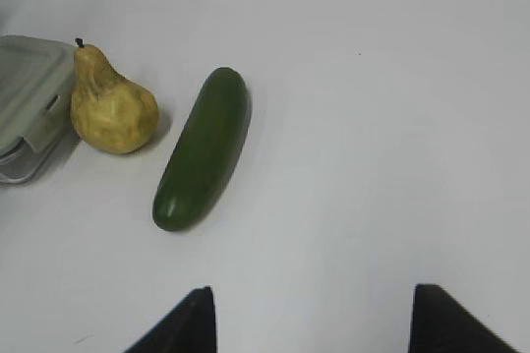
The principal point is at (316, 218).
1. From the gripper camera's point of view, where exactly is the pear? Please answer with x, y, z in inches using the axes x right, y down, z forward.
[-6.9, -3.8, 16.3]
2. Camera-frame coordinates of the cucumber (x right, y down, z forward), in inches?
[-3.8, -2.4, 16.3]
